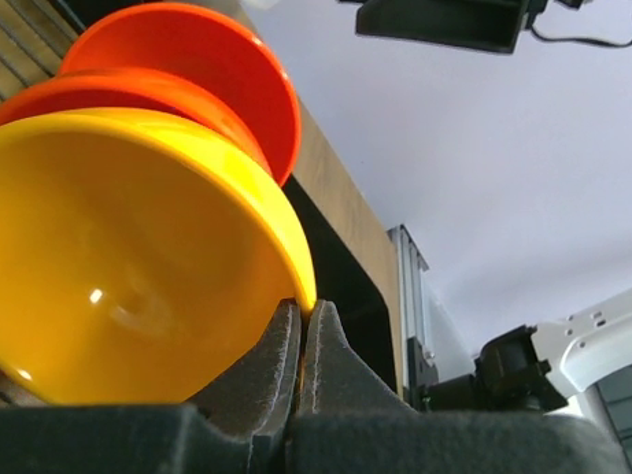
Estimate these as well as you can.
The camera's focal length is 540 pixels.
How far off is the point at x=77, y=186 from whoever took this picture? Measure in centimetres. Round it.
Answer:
17 cm.
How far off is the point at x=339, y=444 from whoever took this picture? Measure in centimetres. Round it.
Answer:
3 cm.
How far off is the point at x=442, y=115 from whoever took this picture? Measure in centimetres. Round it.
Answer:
72 cm.
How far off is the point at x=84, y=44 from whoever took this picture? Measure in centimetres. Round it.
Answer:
23 cm.
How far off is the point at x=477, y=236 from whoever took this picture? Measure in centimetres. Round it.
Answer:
82 cm.
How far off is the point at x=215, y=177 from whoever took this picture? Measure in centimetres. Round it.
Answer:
13 cm.
